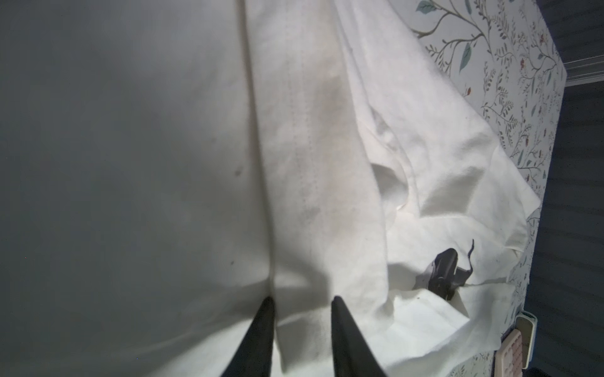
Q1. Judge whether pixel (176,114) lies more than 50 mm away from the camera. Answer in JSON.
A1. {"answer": true}

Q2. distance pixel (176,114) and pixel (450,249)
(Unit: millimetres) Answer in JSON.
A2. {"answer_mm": 266}

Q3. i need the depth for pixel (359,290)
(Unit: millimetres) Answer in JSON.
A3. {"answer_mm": 103}

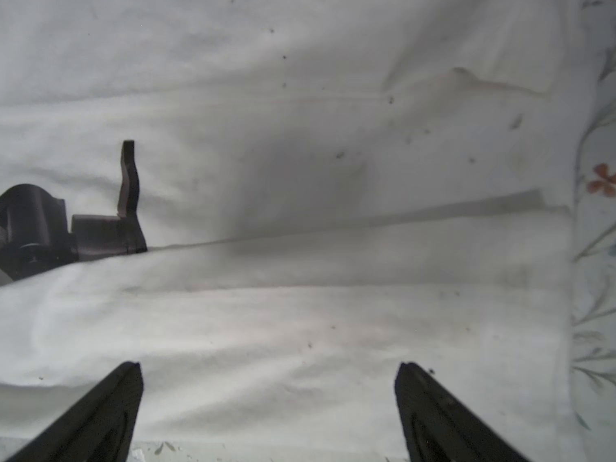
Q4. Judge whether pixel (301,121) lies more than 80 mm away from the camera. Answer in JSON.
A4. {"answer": true}

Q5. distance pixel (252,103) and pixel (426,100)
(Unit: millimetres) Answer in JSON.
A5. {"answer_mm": 80}

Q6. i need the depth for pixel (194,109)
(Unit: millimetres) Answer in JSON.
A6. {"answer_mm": 129}

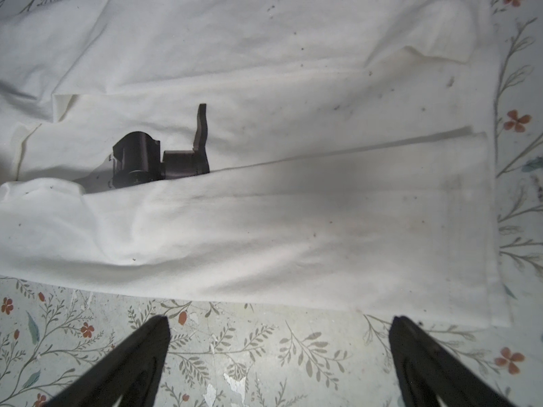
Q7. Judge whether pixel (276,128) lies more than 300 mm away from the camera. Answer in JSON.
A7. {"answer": false}

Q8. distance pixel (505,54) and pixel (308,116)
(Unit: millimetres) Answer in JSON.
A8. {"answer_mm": 131}

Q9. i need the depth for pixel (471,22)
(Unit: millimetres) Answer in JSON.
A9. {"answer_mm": 132}

